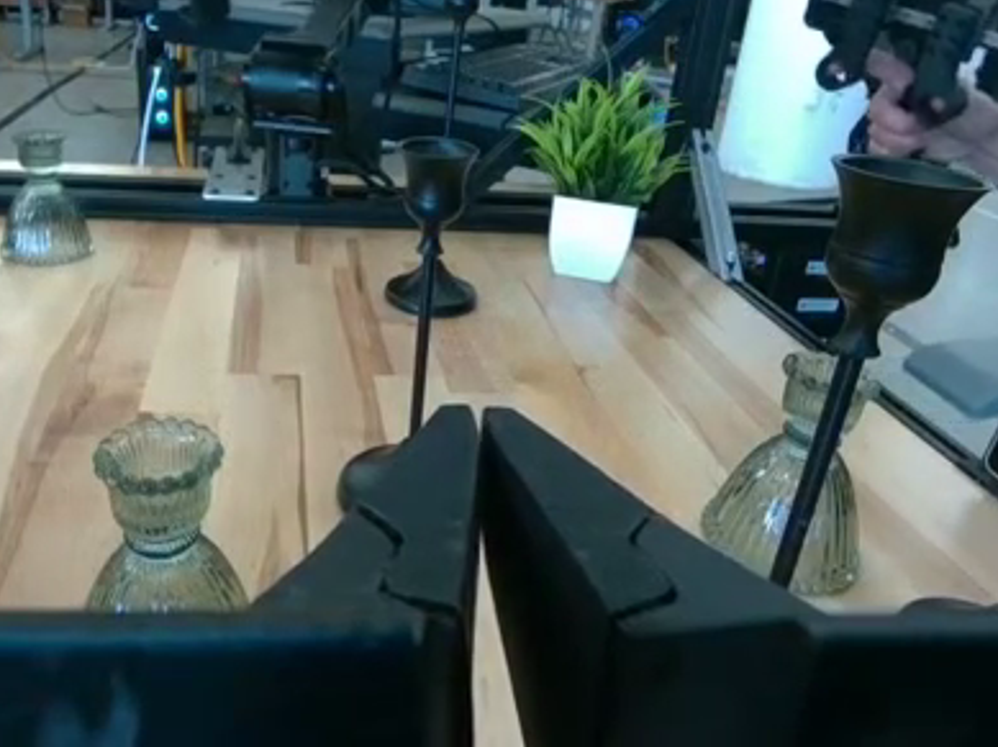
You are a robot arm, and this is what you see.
end effector to the tall black holder at (439, 157) axial (metres): 0.27
